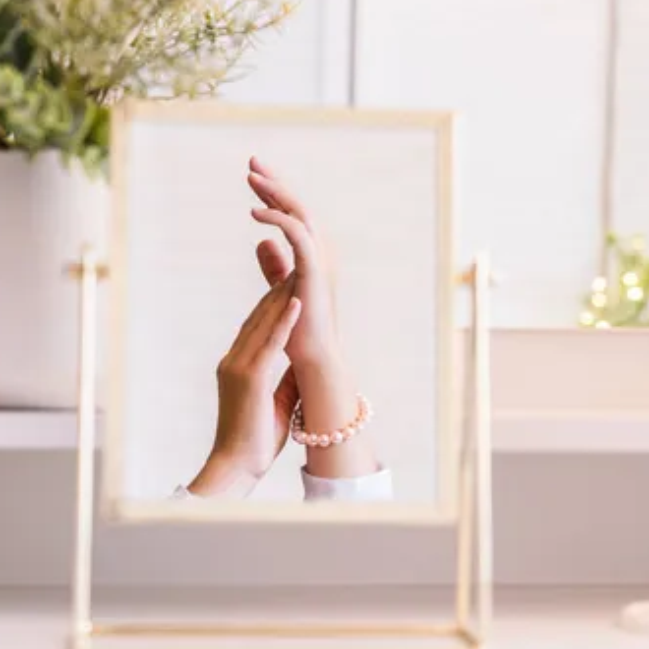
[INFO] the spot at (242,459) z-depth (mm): 1156
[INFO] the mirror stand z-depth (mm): 1153
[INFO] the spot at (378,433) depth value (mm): 1162
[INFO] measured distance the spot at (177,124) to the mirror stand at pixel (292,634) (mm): 251
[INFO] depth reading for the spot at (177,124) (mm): 1166
